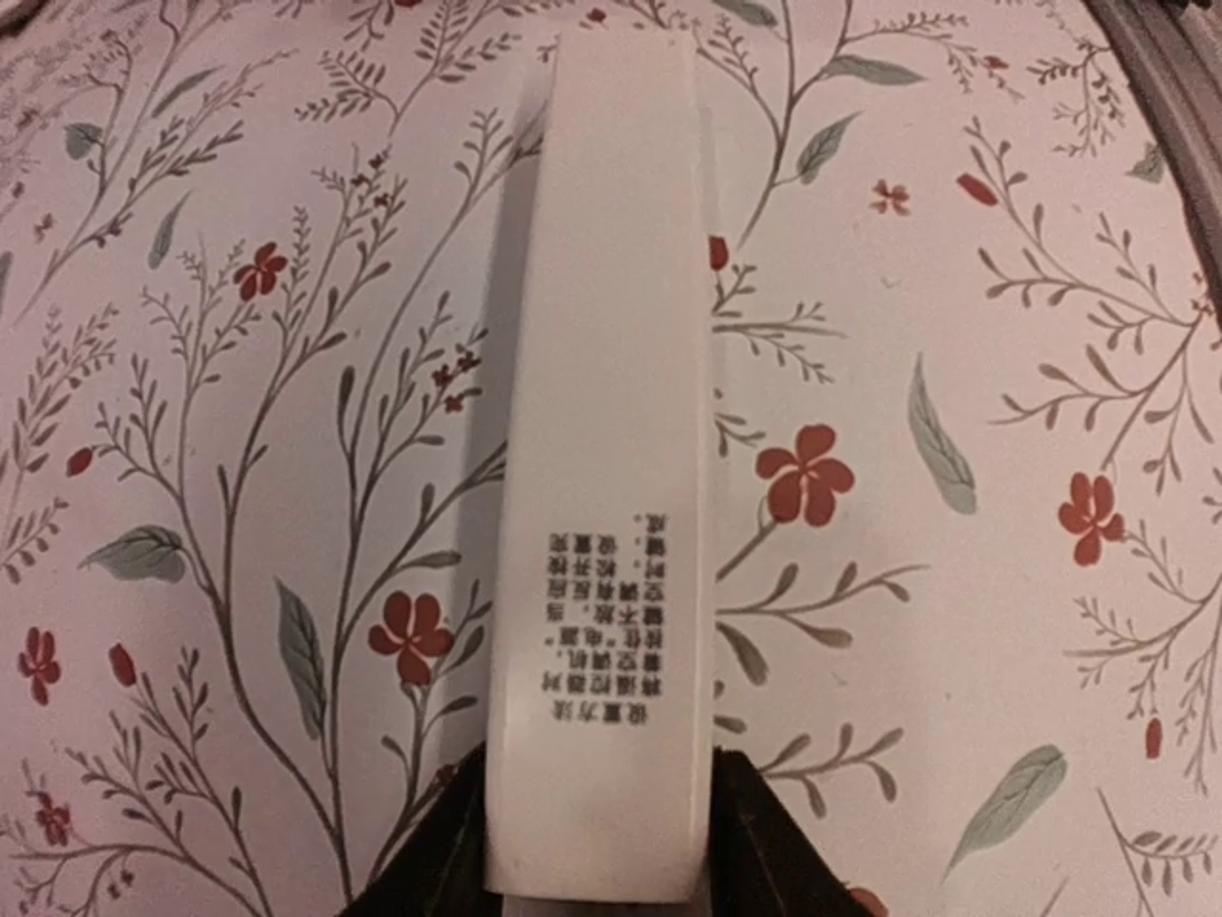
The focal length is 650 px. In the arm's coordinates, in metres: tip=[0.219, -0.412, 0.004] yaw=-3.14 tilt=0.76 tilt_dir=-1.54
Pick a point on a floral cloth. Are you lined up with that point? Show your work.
Floral cloth: pixel (264, 201)
Going straight down, the gripper lands at: (607, 779)
Gap right in the image ≈ -0.083 m
Gap up in the image ≈ 0.119 m
Image right, in the arm's axes = (cos(yaw), sin(yaw)) = (cos(-3.14), sin(-3.14)) = (-1.000, -0.002)
Image up, in the arm's axes = (-sin(yaw), cos(yaw)) = (0.002, -1.000)
Move = gap right * image right + gap up * image up = -0.083 * (-1.000, -0.002) + 0.119 * (0.002, -1.000) = (0.083, -0.119) m
New position = tip + move = (0.219, -0.412) + (0.083, -0.119) = (0.302, -0.531) m
Length of the move = sqrt(0.083^2 + (-0.119)^2) = 0.145 m
Lined up (within 0.02 m)? 0.145 >= 0.02, so no
